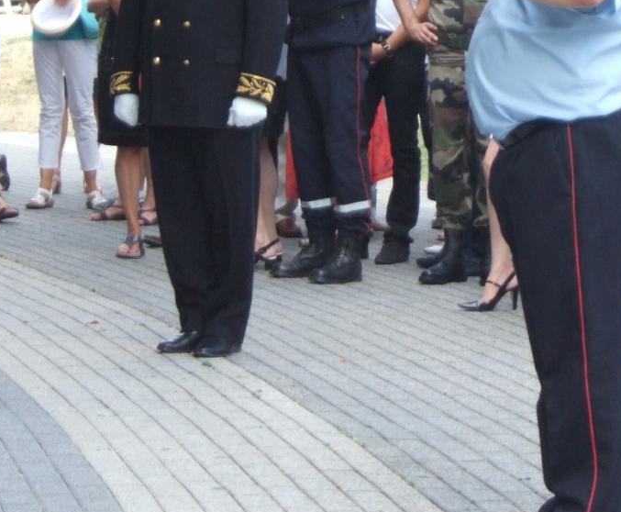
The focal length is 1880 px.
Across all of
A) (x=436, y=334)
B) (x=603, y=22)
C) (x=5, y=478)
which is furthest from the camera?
(x=436, y=334)

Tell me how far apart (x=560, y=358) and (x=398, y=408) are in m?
2.04

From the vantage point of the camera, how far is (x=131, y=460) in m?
6.17

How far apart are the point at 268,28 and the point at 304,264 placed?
2684 mm

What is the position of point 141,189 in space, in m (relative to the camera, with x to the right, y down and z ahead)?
(-1.16, -0.46, 12.90)

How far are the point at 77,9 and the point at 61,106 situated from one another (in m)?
0.83

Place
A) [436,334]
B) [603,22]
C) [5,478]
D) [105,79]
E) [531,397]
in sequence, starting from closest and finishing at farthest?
[603,22] → [5,478] → [531,397] → [436,334] → [105,79]

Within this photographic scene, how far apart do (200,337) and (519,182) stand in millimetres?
3253

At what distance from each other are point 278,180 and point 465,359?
402 centimetres

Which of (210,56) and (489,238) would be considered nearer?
(210,56)

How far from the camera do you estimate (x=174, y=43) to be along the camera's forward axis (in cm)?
777

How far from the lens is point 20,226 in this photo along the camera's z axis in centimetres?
1206

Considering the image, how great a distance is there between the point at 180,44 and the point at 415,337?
174cm

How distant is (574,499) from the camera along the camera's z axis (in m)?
4.99

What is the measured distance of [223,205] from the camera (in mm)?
7814

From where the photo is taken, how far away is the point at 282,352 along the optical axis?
804 centimetres

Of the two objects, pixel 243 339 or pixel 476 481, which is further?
pixel 243 339

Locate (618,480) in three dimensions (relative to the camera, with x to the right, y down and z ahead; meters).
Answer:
(0.82, 0.59, 5.01)

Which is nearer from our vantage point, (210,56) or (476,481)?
(476,481)

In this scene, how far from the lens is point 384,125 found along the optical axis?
11.9m

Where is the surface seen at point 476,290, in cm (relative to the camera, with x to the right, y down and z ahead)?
(86, 18, 979)

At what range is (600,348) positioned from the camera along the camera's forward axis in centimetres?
496

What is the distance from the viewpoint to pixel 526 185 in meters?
4.95
